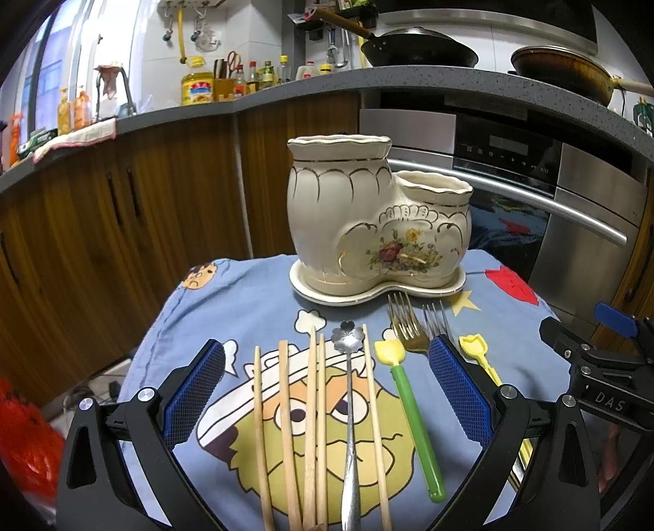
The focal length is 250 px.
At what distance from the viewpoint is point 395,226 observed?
0.631 ft

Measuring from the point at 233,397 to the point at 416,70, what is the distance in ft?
1.63

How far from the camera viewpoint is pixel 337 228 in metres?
0.18

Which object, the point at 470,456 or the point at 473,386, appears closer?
the point at 473,386

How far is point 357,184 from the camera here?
168 mm

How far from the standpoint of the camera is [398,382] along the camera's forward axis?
0.16 meters

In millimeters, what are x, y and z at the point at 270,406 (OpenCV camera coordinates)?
(-38, 93, 150)

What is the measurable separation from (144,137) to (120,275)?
0.40 meters

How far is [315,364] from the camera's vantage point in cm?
18.1

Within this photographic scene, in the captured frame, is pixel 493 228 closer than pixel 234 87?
Yes

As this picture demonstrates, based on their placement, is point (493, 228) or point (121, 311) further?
point (121, 311)

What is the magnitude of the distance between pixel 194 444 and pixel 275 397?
68 mm

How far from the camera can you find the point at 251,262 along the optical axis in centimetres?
29.6

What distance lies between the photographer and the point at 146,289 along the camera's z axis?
0.64 m

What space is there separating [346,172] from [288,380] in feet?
0.50

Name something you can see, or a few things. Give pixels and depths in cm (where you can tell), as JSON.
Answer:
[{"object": "green-handled yellow spoon", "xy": [413, 417], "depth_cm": 13.6}, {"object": "red bag", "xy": [25, 449]}, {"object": "cream ceramic boot-shaped utensil holder", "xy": [376, 221], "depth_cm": 18.3}, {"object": "metal flower-headed spoon", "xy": [350, 409], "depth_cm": 14.7}, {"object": "yellow plastic spoon", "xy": [478, 355], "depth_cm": 17.0}, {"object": "blue cartoon cloth", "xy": [245, 311], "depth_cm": 22.8}]

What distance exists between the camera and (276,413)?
0.15m

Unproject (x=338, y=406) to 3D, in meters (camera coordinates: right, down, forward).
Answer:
(0.008, 0.091, 0.152)
